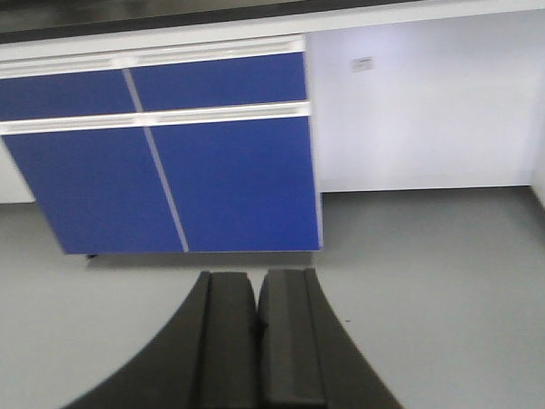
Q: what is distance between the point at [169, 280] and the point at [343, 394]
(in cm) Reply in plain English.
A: The straight-line distance between the point at [169, 280] and the point at [343, 394] is 130.7 cm.
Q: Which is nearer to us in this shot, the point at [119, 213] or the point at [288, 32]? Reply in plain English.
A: For the point at [119, 213] versus the point at [288, 32], closer to the camera is the point at [288, 32].
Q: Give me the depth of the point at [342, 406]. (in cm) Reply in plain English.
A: The camera is separated from the point at [342, 406] by 7.1 cm.
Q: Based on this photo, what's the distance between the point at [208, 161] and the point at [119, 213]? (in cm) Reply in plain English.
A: Going straight from the point at [208, 161] to the point at [119, 213] covers 31.4 cm.
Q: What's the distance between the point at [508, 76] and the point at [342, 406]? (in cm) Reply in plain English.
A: The estimated distance from the point at [342, 406] to the point at [508, 76] is 135.0 cm.
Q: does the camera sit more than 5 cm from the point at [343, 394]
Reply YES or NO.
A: YES.
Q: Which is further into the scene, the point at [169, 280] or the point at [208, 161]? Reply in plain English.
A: Given the point at [169, 280] and the point at [208, 161], the farther one from the lens is the point at [169, 280].
